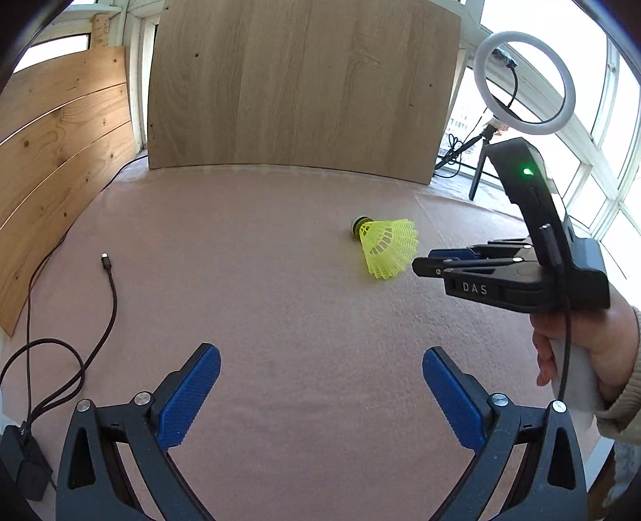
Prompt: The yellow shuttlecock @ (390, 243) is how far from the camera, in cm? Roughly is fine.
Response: Roughly 23 cm

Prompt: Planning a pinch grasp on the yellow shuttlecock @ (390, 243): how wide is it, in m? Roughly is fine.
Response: Roughly 0.05 m

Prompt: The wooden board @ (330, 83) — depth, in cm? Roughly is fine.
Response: Roughly 31 cm

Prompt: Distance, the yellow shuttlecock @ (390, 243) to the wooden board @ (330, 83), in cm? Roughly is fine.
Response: Roughly 30 cm

